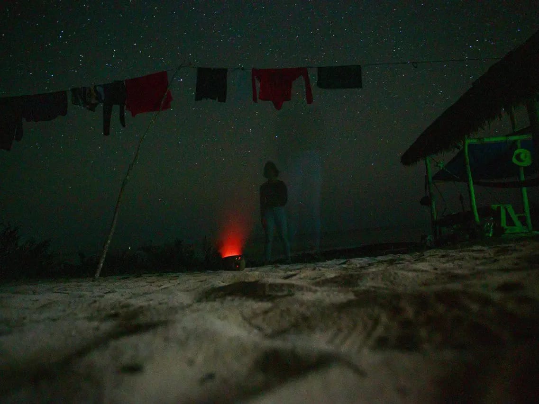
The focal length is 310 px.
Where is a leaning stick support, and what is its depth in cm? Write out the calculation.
Position in the image: (126, 180)
Endpoints: (94, 278), (181, 65)
Apparent size = √((181 − 94)² + (278 − 65)²) = 230 px
Actual size ≈ 276.7 cm
Distance from the camera = focal length × actual size / apparent size = 310 × 276.7 / 230 = 372.9 cm
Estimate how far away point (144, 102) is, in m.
5.631
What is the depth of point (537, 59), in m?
3.489
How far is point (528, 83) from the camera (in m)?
3.659
